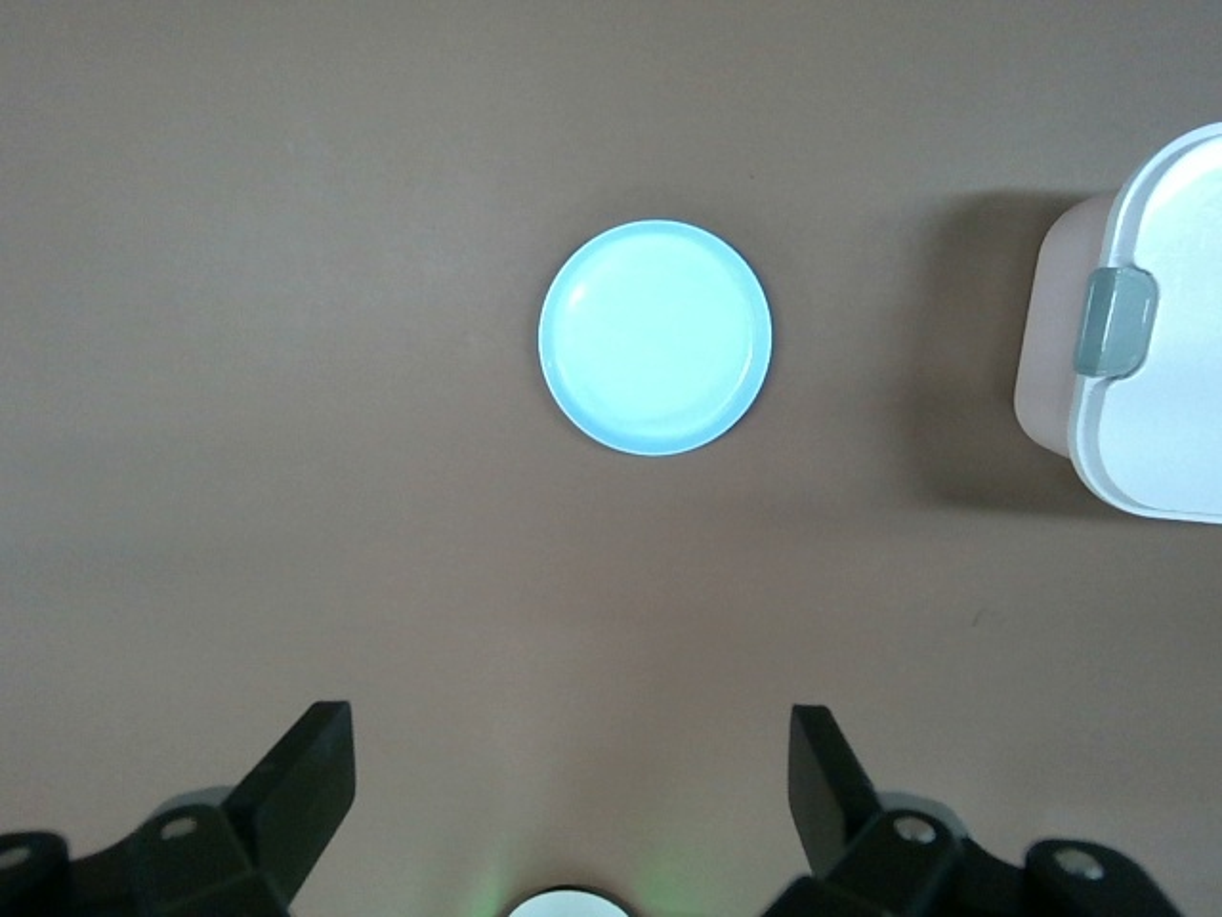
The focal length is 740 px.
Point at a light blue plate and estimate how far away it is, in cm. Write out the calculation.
Position in the image: (653, 339)
Edges: (655, 220), (655, 455)
Size in pixels = 455 - 220 = 235 px
Real size ~ 18.6 cm
Distance = focal length * real size / size in pixels = 740 * 18.6 / 235 = 58.6 cm
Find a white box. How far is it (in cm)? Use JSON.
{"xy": [1156, 409], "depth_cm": 45.3}
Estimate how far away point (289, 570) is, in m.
0.67
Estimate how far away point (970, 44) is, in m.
0.55
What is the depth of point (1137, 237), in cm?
43.3
